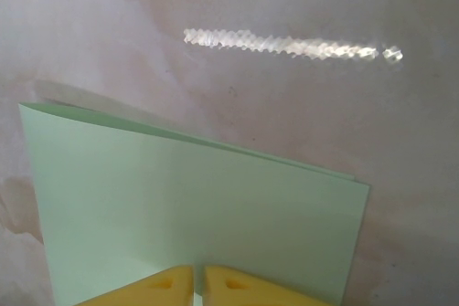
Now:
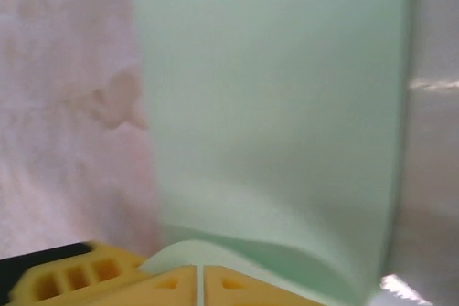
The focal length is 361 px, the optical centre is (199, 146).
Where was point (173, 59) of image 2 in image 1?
[87, 198]
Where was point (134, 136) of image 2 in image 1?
[42, 253]
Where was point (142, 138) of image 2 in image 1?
[51, 259]
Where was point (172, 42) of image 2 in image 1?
[85, 178]
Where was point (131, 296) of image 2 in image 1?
on the gripper
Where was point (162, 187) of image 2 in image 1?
out of view
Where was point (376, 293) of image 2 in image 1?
out of view
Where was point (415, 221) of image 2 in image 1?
out of view
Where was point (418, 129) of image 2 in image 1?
out of view
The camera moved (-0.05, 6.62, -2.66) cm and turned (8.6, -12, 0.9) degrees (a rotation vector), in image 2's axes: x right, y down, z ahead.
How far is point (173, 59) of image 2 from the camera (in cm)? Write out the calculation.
Match in image 1: (87, 198)
Lens distortion: small
Corrected for the turn = (87, 198) rotated by (-8.6, 12, -0.9) degrees = (165, 253)
Parallax in y = 253 - 59 = 194 px
Pixels from centre = 253 - 146 = 107 px
Depth = (focal length · move down - pixels from centre · move ahead) / parallax = (361 · 6.62 - 107 · (-2.66)) / 194 = (2389.82 - (-284.62)) / 194 = 2674.44 / 194 = 13.8 cm
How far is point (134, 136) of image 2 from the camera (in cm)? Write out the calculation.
Match in image 1: (42, 253)
Lens distortion: small
Corrected for the turn = (42, 253) rotated by (-8.6, 12, -0.9) degrees = (122, 308)
Parallax in y = 308 - 136 = 172 px
Pixels from centre = 308 - 146 = 162 px
Depth = (focal length · move down - pixels from centre · move ahead) / parallax = (361 · 6.62 - 162 · (-2.66)) / 172 = (2389.82 - (-430.92)) / 172 = 2820.74 / 172 = 16.4 cm
